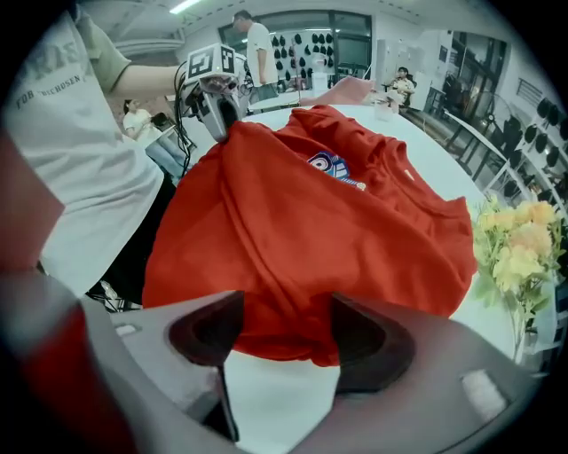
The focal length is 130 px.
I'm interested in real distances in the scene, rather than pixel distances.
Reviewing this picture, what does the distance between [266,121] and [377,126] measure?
321mm

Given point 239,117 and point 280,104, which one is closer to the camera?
point 239,117

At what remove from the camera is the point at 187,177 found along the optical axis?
21.1 cm

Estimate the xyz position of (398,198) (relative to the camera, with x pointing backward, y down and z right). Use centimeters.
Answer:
(-12.9, -3.5, 13.6)

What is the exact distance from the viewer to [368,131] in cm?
21.2

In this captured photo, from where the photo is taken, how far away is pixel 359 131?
0.149m

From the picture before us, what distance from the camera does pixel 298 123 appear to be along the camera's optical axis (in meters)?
0.251

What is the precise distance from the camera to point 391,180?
144mm

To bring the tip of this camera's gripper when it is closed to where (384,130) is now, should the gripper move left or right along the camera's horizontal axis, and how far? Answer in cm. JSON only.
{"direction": "right", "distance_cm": 25.7}

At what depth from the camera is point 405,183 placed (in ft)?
0.447

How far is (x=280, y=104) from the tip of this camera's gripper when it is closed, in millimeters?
1390

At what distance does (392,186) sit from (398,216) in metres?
0.051

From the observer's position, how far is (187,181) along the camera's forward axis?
205 millimetres

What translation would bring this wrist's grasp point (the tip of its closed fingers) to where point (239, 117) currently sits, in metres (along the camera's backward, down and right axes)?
(-0.135, -0.299, -0.092)

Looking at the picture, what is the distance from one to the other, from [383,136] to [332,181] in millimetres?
171

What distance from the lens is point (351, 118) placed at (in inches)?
9.10

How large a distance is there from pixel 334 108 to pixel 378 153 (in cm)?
17.7

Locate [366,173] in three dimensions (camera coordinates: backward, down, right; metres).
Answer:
(-0.154, -0.072, 0.110)

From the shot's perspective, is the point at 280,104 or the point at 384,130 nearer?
the point at 384,130

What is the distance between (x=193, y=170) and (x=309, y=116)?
259 mm

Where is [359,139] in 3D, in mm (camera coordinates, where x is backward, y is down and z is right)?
(-140, -113, 98)

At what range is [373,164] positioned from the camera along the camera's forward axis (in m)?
0.161

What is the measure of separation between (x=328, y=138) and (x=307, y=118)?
10.8cm
